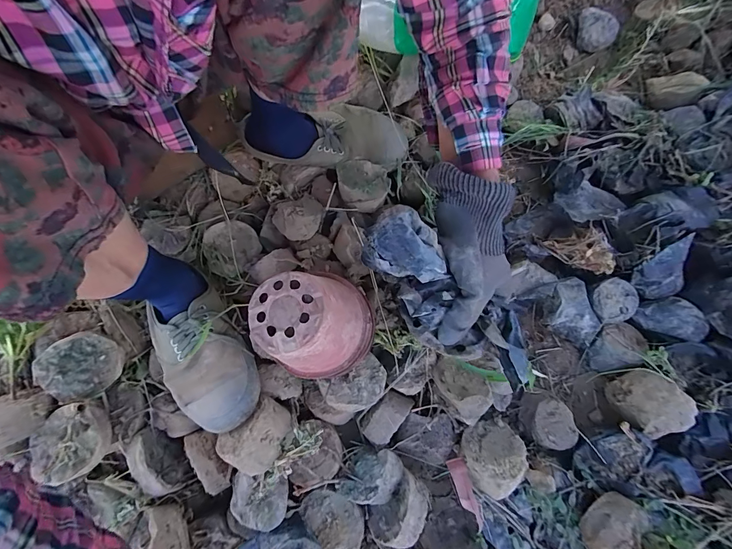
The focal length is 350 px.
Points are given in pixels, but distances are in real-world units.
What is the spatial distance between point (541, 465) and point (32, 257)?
0.49 meters

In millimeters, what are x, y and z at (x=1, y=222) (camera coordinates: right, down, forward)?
(-163, -23, 157)

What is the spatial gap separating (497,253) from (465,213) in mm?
43

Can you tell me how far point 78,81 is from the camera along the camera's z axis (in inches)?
6.78

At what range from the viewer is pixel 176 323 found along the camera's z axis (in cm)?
38.0

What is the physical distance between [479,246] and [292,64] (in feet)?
0.67

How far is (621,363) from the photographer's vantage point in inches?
16.86

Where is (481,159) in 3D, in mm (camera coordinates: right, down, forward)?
(94, -93, 284)

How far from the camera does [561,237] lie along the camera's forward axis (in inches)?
18.24

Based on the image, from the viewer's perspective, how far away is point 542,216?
483mm

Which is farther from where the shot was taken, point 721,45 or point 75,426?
point 721,45

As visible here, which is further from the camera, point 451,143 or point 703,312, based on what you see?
point 703,312

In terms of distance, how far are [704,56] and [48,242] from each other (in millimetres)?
855

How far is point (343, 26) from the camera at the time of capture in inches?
8.76

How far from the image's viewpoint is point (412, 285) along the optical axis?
0.30 metres

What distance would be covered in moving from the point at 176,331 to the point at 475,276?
0.31m

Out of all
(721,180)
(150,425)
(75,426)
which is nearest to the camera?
(75,426)

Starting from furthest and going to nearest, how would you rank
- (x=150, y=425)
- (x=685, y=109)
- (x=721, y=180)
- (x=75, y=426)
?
(x=685, y=109) > (x=721, y=180) > (x=150, y=425) > (x=75, y=426)

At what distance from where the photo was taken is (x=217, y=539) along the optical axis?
0.39 metres

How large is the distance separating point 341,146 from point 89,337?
1.190ft

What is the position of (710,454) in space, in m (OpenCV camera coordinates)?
(0.381, 0.199, 0.387)

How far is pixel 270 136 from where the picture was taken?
0.42 meters
